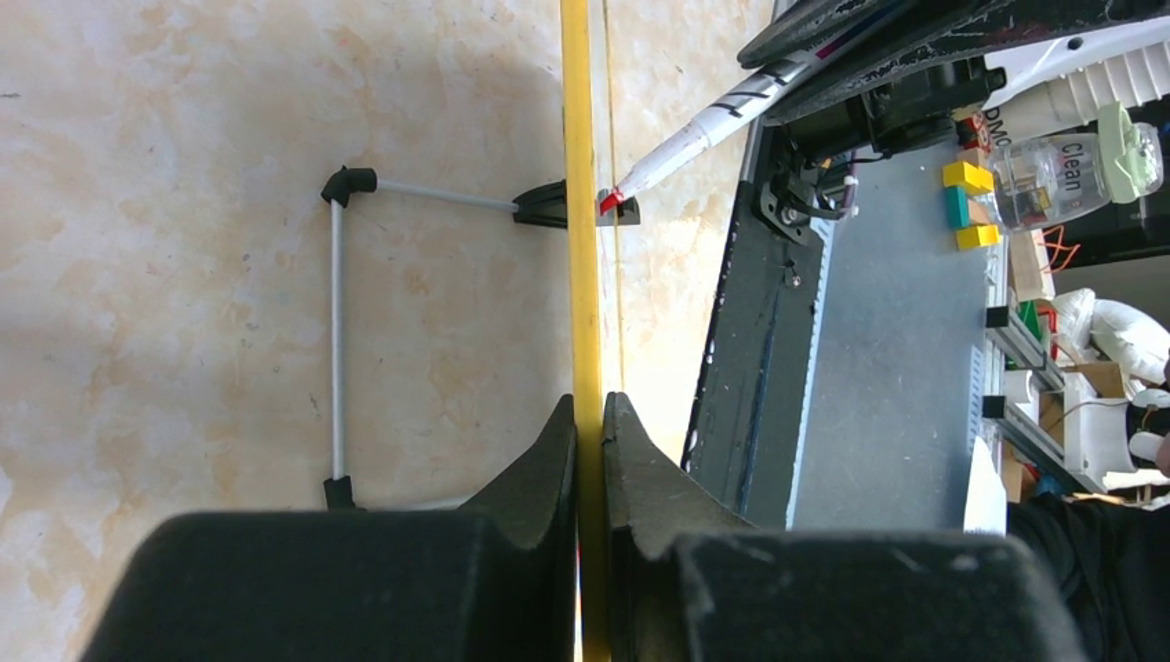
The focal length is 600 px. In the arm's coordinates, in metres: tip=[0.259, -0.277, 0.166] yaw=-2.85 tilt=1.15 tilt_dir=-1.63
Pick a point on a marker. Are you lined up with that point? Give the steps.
Marker: at (769, 83)
Going straight down, the gripper lands at: (386, 417)
Gap right in the picture ≈ 0.035 m
Gap up in the picture ≈ 0.086 m
Picture right, in the arm's axes = (cos(yaw), sin(yaw)) = (cos(-2.85), sin(-2.85)) = (-0.958, -0.287)
Picture up, in the arm's axes = (-sin(yaw), cos(yaw)) = (0.287, -0.958)
Move = gap right · picture right + gap up · picture up = 0.035 · (-0.958, -0.287) + 0.086 · (0.287, -0.958) = (-0.009, -0.092) m
Goal = tip + move = (0.259, -0.277) + (-0.009, -0.092) = (0.250, -0.369) m
Length of the move = √((-0.009)² + (-0.092)²) = 0.092 m
Lined up (within 0.02 m)? 0.092 ≥ 0.02, so no
